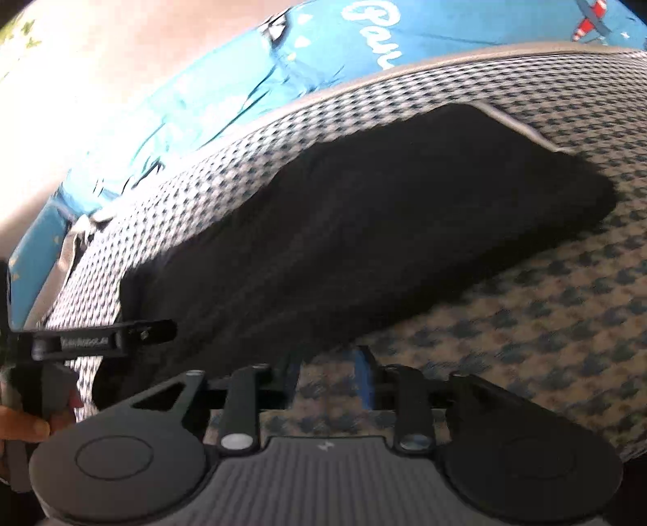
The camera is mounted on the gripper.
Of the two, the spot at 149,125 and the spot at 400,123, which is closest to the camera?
the spot at 400,123
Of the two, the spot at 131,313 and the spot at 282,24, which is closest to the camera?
the spot at 131,313
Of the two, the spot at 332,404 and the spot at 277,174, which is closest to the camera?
the spot at 332,404
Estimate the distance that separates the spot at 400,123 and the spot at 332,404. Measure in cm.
25.6 centimetres
